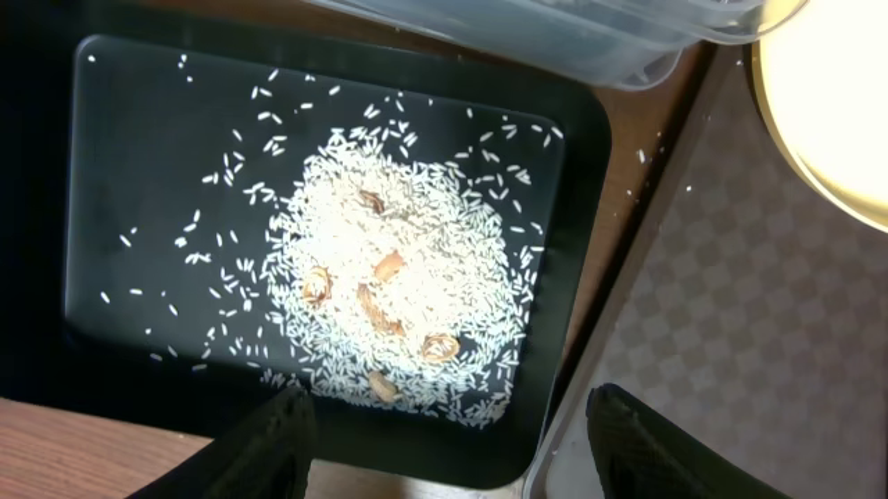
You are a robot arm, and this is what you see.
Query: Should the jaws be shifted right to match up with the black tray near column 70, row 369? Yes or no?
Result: no
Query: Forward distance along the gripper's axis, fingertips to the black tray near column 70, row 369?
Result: 116 millimeters in the pointing direction.
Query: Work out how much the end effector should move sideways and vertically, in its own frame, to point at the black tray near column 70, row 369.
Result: Move 202 millimeters to the left and 91 millimeters down.
